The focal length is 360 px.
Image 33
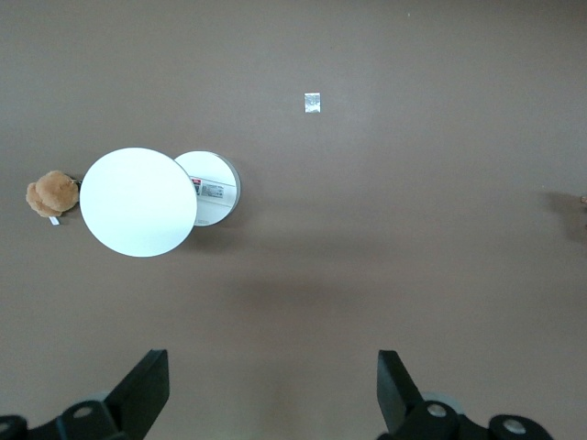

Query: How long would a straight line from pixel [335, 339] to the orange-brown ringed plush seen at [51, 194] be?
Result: Roughly 525 millimeters.
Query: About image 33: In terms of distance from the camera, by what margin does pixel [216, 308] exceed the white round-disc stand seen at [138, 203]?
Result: Roughly 251 millimeters.
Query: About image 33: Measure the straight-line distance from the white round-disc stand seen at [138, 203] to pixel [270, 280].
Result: Roughly 294 millimeters.
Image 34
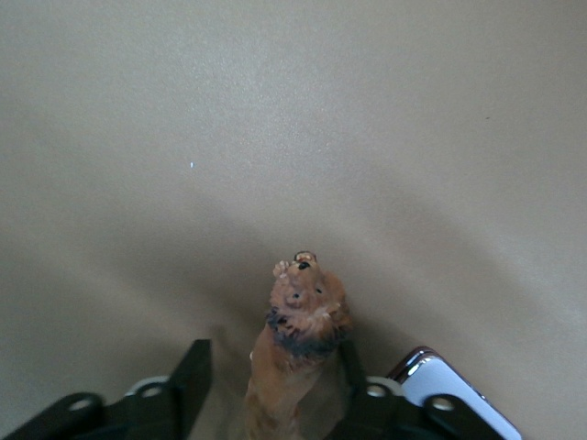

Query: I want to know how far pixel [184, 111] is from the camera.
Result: Roughly 184 millimeters.
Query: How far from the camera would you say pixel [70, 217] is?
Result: Roughly 186 millimeters.
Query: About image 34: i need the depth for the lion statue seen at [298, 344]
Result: Roughly 132 millimeters.
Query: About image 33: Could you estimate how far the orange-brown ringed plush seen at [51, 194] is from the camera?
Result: Roughly 554 millimeters.
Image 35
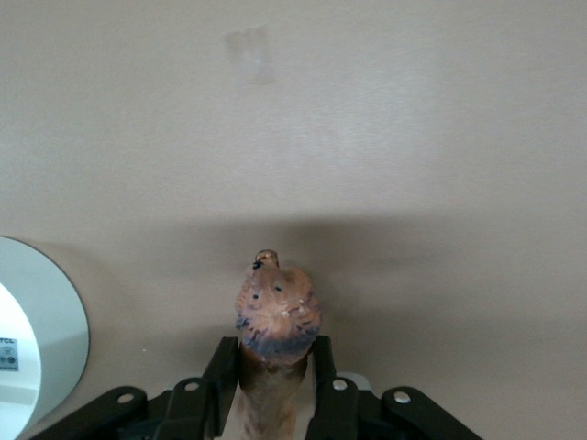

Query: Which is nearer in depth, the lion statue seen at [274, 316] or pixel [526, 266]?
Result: The lion statue seen at [274, 316].
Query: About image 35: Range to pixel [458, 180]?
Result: Roughly 185 millimeters.
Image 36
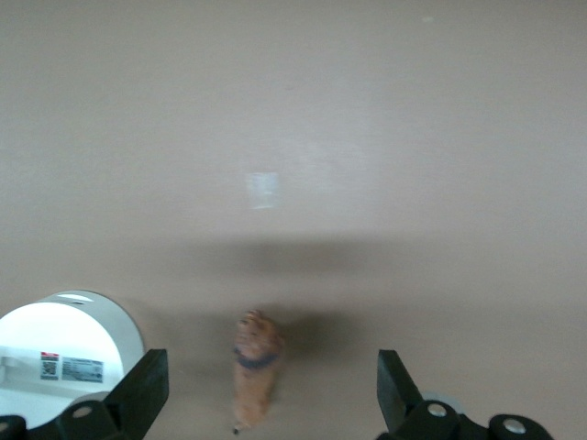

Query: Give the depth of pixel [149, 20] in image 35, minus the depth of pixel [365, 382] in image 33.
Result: -458 millimeters.
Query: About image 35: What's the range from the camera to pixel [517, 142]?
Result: Roughly 180 millimeters.
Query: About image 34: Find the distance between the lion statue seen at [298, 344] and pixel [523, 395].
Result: Roughly 165 millimeters.
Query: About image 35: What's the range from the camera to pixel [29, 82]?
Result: Roughly 195 millimeters.
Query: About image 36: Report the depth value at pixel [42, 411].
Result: Roughly 287 millimeters.
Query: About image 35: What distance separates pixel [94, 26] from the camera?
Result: Roughly 188 millimeters.
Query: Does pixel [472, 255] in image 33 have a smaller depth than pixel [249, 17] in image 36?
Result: No.
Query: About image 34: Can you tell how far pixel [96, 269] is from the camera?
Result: Roughly 190 millimeters.
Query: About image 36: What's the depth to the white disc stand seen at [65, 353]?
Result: Roughly 284 millimeters.
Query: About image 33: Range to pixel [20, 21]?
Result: Roughly 546 millimeters.
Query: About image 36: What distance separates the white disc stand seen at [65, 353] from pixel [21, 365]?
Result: Roughly 36 millimeters.
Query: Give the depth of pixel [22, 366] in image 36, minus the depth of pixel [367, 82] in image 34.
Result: 97 millimeters.
